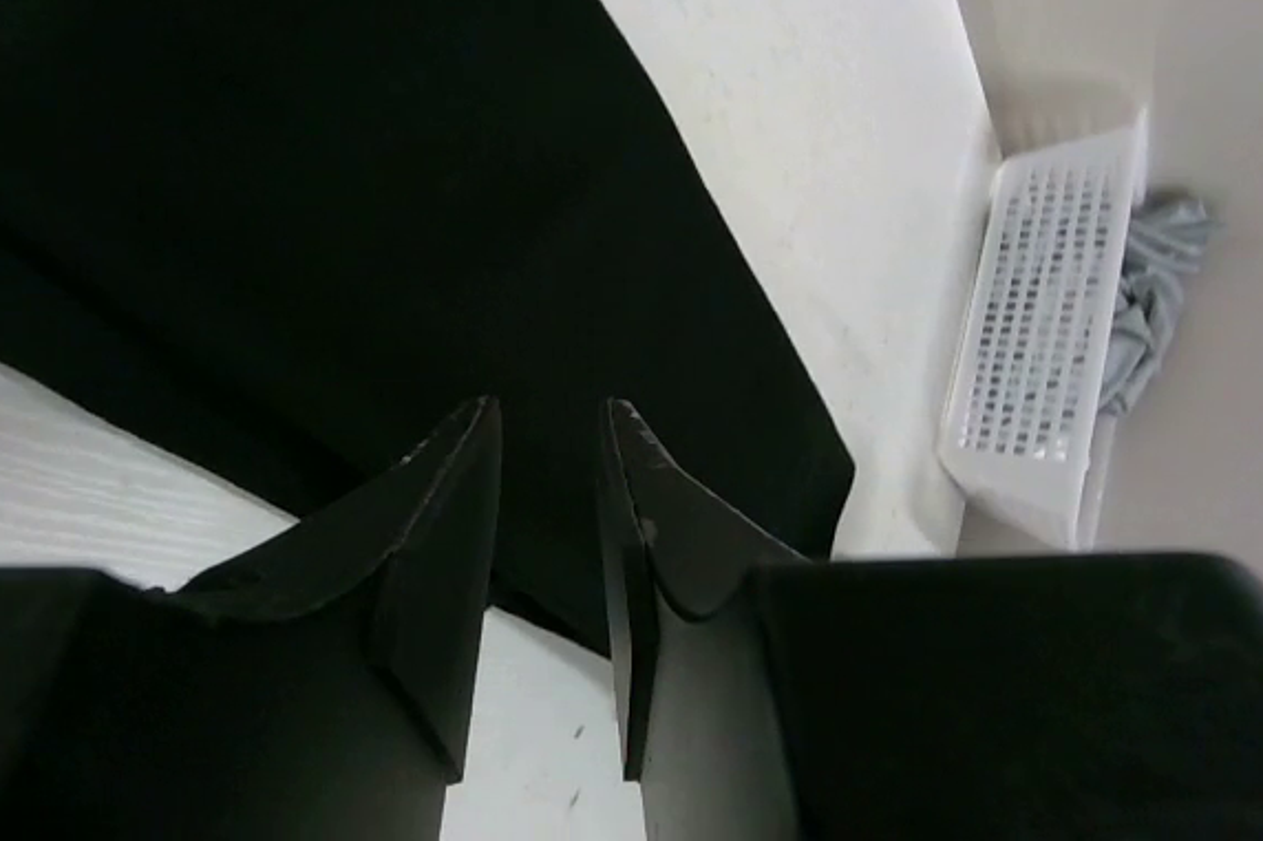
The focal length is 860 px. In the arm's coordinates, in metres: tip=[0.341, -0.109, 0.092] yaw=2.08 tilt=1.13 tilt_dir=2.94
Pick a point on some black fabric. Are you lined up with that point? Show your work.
Black fabric: pixel (281, 151)
Where the gripper would land if lowered straight down: (277, 373)
Gap right in the picture ≈ 0.002 m
Gap up in the picture ≈ 0.049 m
Picture right, in the arm's axes = (cos(yaw), sin(yaw)) = (cos(2.08), sin(2.08)) = (-0.487, 0.873)
Picture up, in the arm's axes = (-sin(yaw), cos(yaw)) = (-0.873, -0.487)
Move = gap right × picture right + gap up × picture up = 0.002 × (-0.487, 0.873) + 0.049 × (-0.873, -0.487) = (-0.044, -0.022) m
New position = tip + move = (0.341, -0.109) + (-0.044, -0.022) = (0.297, -0.131) m
Length of the move = √((-0.044)² + (-0.022)²) = 0.049 m
Lined up (within 0.02 m)? 0.049 ≥ 0.02, so no
